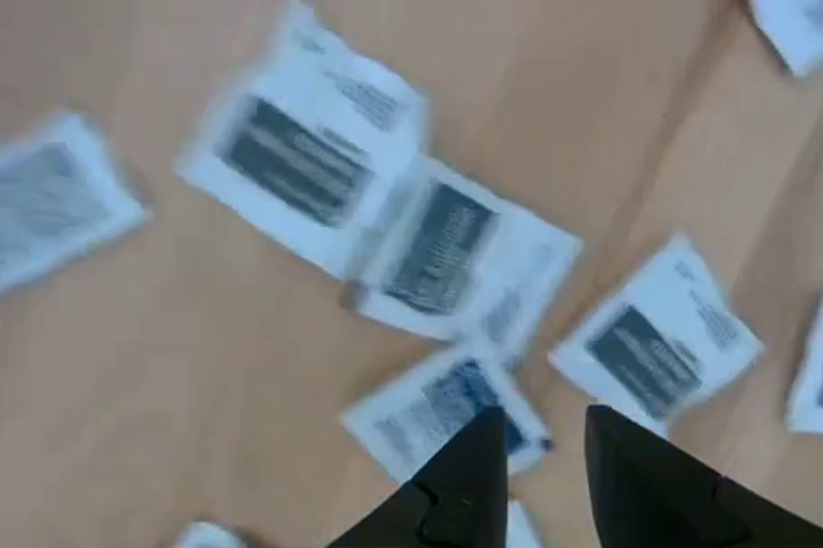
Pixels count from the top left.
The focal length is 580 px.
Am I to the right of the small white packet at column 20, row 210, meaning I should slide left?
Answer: Yes
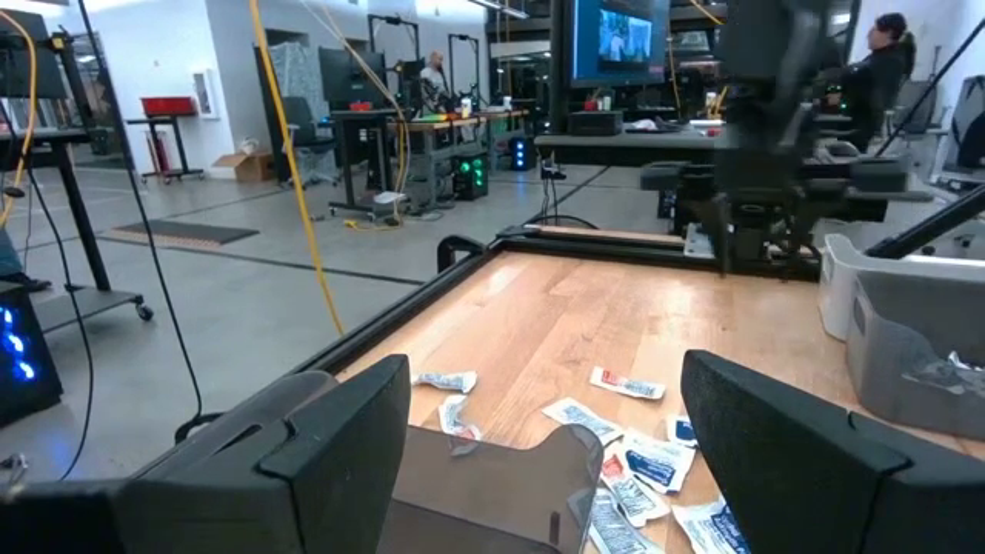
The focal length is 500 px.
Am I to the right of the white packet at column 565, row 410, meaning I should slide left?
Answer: No
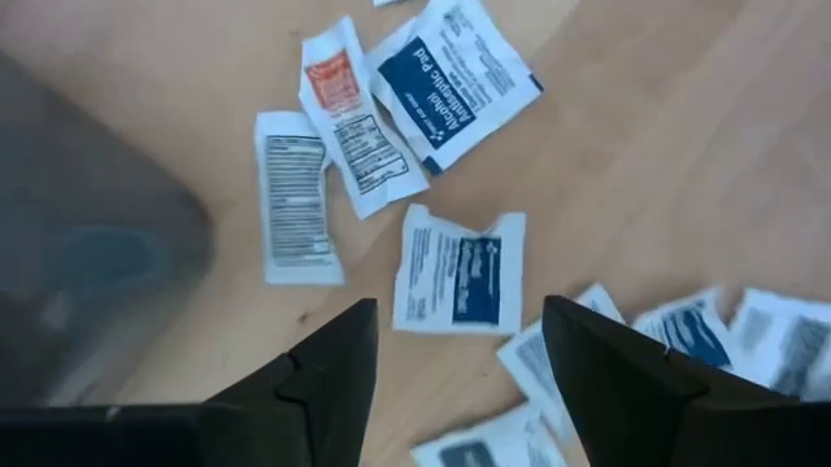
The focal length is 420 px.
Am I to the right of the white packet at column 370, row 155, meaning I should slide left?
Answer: Yes
